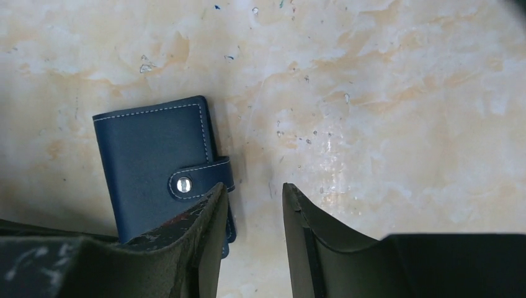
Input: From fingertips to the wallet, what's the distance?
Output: I'd put it at 6.3cm.
